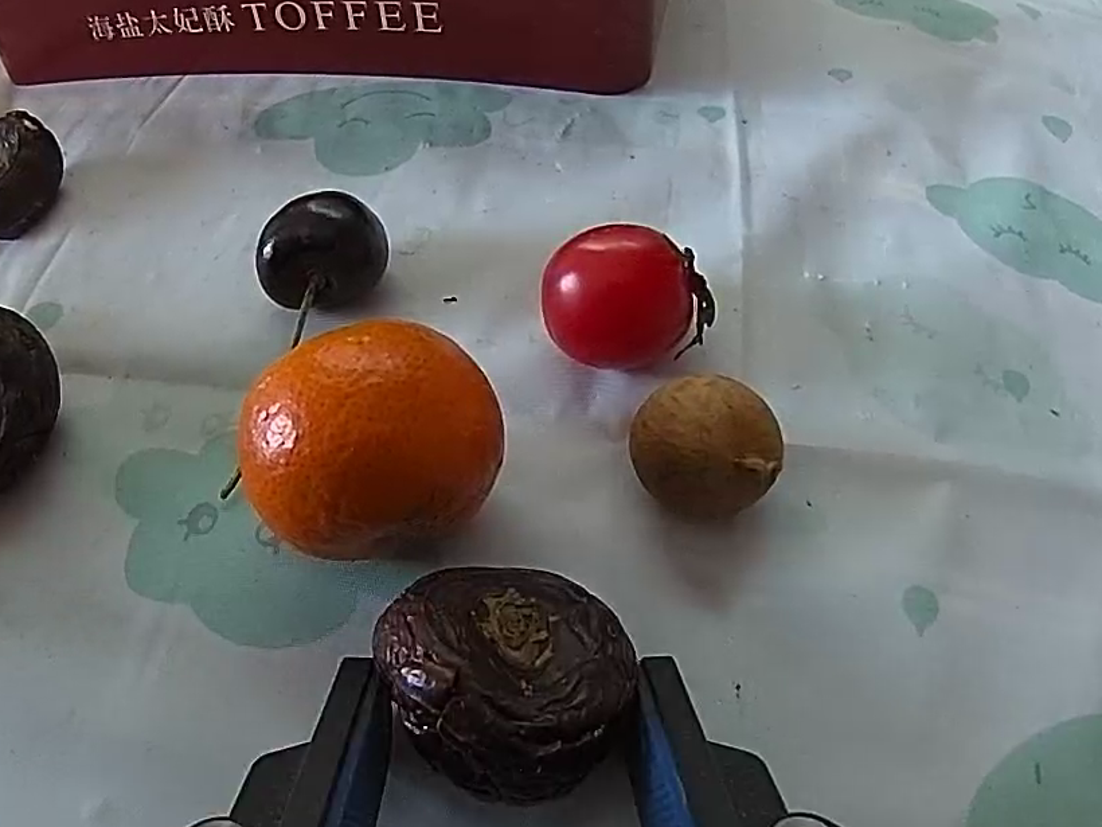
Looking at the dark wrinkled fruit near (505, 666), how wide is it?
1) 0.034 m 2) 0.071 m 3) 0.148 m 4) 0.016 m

1) 0.034 m

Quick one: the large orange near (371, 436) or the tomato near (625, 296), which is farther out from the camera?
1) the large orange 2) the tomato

2) the tomato

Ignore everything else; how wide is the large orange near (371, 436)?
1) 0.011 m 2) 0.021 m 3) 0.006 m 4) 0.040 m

4) 0.040 m

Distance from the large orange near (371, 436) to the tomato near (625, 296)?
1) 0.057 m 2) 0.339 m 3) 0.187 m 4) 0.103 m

1) 0.057 m

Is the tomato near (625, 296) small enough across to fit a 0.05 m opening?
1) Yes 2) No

1) Yes

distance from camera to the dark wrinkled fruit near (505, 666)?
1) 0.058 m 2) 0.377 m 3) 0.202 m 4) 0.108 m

4) 0.108 m

